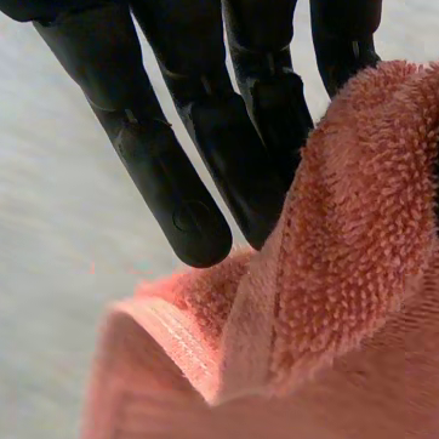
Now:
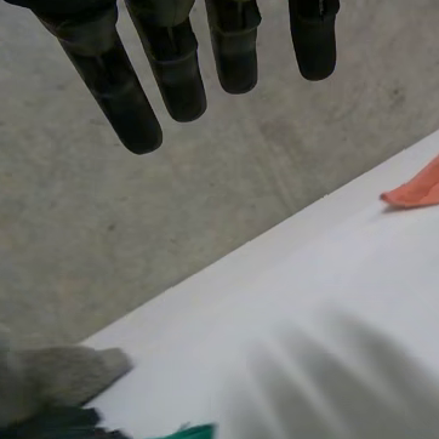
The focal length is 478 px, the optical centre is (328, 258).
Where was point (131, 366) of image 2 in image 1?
out of view
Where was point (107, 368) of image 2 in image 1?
out of view
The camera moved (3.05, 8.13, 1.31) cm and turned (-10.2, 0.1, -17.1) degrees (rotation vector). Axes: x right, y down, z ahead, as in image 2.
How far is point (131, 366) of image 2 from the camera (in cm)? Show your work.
Same point in image 1: out of view, so can't triangulate
Estimated depth: about 37.3 cm
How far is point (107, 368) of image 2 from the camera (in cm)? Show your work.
Same point in image 1: out of view, so can't triangulate
Estimated depth: about 36.1 cm
